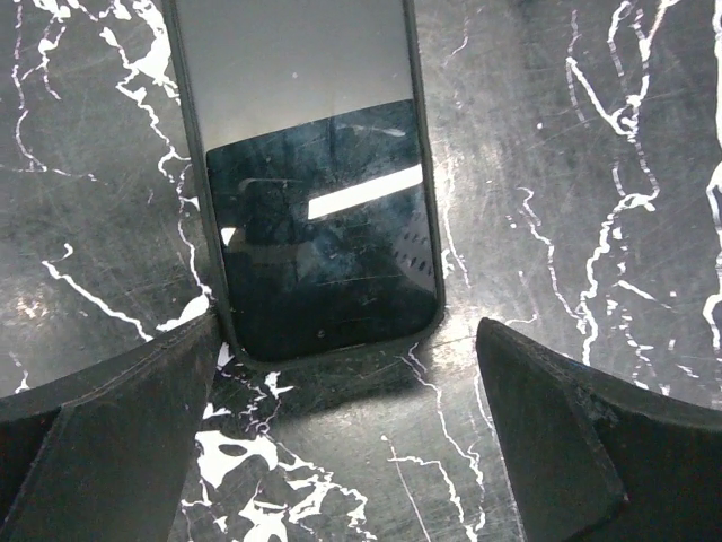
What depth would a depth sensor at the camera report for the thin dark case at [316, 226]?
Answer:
0.151 m
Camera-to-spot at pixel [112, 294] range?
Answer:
0.143 m
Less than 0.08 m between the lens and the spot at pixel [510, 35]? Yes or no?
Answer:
no
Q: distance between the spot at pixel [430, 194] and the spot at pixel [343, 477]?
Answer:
0.111 m
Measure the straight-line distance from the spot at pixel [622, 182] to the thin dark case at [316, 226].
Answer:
0.122 m
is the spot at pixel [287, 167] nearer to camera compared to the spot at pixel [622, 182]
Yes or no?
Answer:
yes
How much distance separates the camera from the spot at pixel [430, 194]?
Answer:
0.159 m
